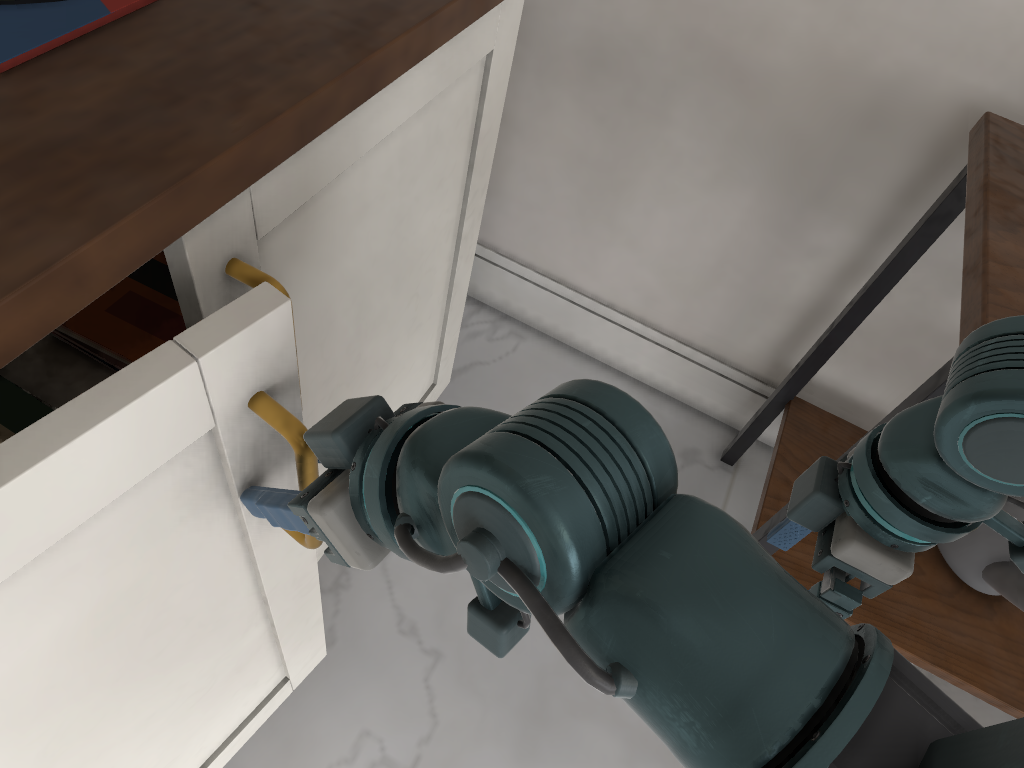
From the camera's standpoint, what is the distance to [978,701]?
1.079m

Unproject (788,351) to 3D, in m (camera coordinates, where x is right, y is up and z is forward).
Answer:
(0.476, 0.056, 1.157)

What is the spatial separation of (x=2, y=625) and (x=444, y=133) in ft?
1.665

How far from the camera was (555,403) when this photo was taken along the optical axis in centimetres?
23.4

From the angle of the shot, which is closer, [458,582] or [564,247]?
[458,582]

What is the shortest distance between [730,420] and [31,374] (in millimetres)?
1114

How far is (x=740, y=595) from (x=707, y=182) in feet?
3.037

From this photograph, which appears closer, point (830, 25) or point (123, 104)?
point (123, 104)

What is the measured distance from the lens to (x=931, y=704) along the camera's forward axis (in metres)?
0.190

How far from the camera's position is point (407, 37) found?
45.1 cm

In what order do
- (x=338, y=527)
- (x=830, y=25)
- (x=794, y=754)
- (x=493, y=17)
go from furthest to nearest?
(x=830, y=25) → (x=493, y=17) → (x=338, y=527) → (x=794, y=754)

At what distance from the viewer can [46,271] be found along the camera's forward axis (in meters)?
0.278

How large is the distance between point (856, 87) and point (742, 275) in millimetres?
324

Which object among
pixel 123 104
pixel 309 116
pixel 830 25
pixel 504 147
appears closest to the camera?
pixel 123 104

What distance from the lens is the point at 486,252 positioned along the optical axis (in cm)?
130.0

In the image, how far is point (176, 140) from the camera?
1.116 feet

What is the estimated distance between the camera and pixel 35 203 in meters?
0.298

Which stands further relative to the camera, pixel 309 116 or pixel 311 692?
pixel 311 692

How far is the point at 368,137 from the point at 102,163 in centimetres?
21.1

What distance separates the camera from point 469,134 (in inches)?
27.46

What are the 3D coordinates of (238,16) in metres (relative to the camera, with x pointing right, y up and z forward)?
(-0.171, 0.229, 0.420)

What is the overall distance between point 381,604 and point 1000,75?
40.79 inches

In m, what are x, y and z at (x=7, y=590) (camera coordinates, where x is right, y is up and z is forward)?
(-0.226, -0.092, 0.301)
